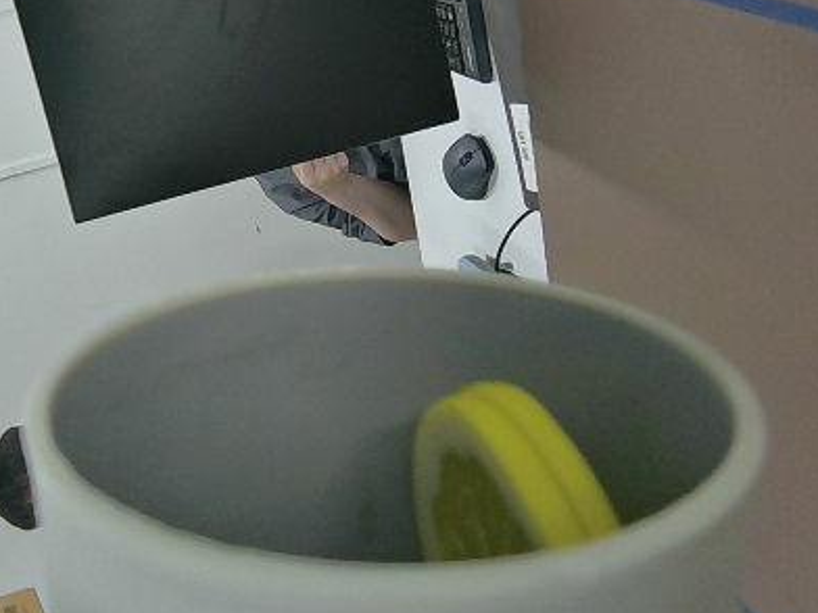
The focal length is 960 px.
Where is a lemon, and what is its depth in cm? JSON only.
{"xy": [506, 486], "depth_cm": 12.1}
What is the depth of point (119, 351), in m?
0.14
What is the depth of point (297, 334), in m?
0.15
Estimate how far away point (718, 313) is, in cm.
55.0
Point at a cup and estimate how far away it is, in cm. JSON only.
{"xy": [218, 449], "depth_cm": 14.7}
